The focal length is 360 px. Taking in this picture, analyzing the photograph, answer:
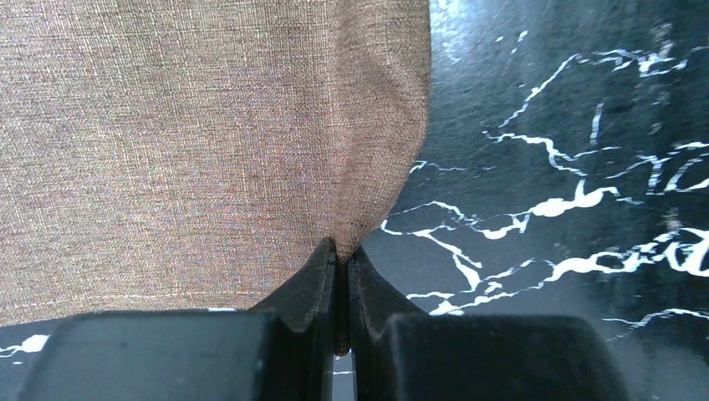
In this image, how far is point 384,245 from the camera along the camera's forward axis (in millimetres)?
164

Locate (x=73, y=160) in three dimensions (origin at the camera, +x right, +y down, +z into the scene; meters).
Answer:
(-0.108, -0.017, 0.141)

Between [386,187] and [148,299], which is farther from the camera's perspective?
[148,299]

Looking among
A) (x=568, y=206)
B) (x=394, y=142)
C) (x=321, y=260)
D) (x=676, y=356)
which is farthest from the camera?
(x=676, y=356)

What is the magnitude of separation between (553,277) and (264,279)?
0.444ft

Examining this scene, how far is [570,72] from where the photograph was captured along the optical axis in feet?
0.450

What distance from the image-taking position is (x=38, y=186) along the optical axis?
143 millimetres

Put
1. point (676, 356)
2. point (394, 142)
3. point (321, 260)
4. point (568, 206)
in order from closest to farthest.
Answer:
point (321, 260) < point (394, 142) < point (568, 206) < point (676, 356)

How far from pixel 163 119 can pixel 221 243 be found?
0.055 meters

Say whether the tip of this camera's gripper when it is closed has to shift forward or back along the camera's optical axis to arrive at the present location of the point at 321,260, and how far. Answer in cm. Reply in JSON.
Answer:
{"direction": "back", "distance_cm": 3.4}

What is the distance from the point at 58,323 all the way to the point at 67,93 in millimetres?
119

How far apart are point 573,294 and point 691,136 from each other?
0.272 feet

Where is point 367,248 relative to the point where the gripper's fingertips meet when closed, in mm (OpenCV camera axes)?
(11, 3, 15)

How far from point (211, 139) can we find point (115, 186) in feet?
0.149

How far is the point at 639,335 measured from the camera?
0.601ft

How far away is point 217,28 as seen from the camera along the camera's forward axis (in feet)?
0.402

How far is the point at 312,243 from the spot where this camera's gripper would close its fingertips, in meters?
0.014

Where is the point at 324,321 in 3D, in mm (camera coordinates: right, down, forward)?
(-5, 24, 73)

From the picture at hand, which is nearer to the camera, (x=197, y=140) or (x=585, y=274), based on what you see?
(x=197, y=140)

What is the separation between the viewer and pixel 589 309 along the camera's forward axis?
0.177 metres

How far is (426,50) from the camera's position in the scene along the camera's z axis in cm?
12.7

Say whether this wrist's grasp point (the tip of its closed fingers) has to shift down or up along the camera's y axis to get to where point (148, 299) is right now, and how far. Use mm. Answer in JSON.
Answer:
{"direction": "down", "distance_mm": 26}

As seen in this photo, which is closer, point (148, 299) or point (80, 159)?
point (80, 159)

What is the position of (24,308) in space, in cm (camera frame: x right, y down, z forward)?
(-14.7, 4.8, 16.3)

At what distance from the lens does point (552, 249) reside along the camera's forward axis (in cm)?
16.5

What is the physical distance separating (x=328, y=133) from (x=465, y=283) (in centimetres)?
9.6

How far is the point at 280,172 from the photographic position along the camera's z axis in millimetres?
144
